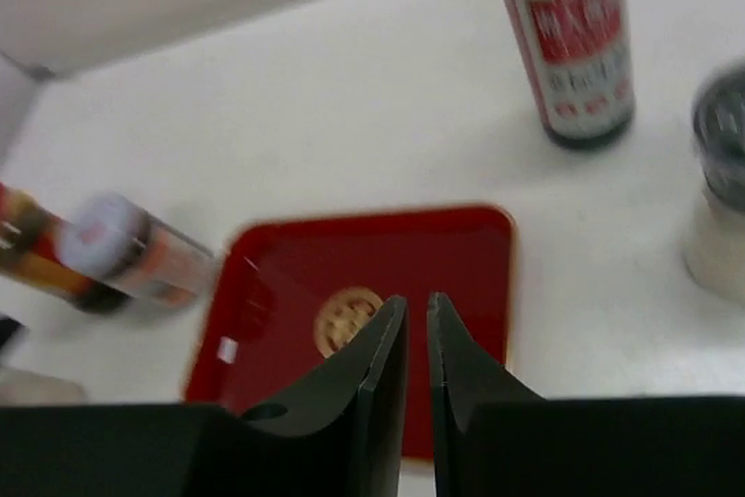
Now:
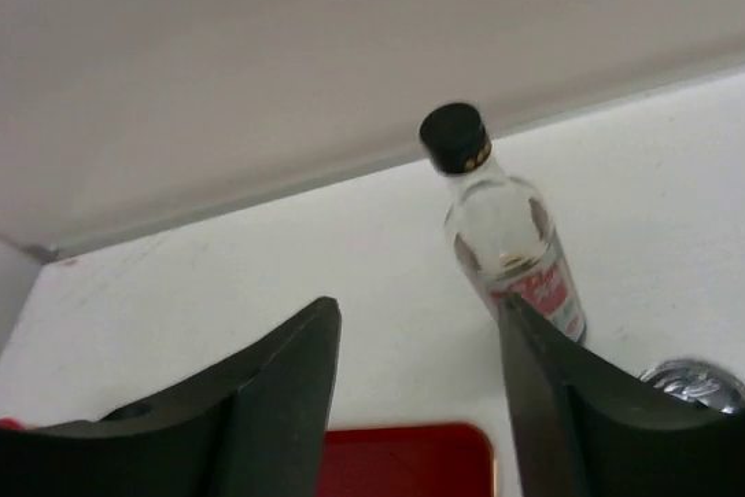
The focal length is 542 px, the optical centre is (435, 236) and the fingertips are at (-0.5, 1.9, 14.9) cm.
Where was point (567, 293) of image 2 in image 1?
[620, 32]
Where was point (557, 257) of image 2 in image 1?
out of view
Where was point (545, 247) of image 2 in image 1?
out of view
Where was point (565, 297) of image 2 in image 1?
[618, 38]
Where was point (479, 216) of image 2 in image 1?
out of view
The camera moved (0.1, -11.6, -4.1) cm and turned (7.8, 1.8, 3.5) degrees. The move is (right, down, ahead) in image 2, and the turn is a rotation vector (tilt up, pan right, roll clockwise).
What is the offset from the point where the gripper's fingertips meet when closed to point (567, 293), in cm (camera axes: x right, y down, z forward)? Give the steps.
Match in image 1: (620, 32)
Lens distortion: small
With the camera's turn undone = (620, 32) rotated by (-7.8, -1.8, -3.5) degrees = (584, 104)
Shift in y = 104 - 293 = -189 px
Pixels from centre = 104 - 236 = -132 px
Depth = (focal length * move down - pixels from centre * move ahead) / shift = (542 * (-11.6) - (-132) * (-4.1)) / (-189) = (-6287.2 - 541.2) / (-189) = -6828.4 / (-189) = 36.1 cm
Right of the camera = (x - centre x) * depth / focal length = (567 - 435) * 36.1 / 542 = 8.8 cm
Down from the camera = (y - centre y) * depth / focal length = (293 - 236) * 36.1 / 542 = 3.8 cm
Offset = (right, down, depth) - fingertips = (8.8, 3.8, 36.1) - (-0.5, 1.9, 14.9) = (9.3, 1.9, 21.2) cm
Between the fingers? no
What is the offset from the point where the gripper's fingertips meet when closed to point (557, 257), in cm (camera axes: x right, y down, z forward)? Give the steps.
Match in image 1: out of view, so can't triangulate
Depth ~ 32.8 cm
Right of the camera = (x - centre x) * depth / focal length = (557 - 435) * 32.8 / 542 = 7.4 cm
Down from the camera = (y - centre y) * depth / focal length = (257 - 236) * 32.8 / 542 = 1.3 cm
Offset = (right, down, depth) - fingertips = (7.4, 1.3, 32.8) - (-0.5, 1.9, 14.9) = (7.9, -0.6, 17.9) cm
Between the fingers? no
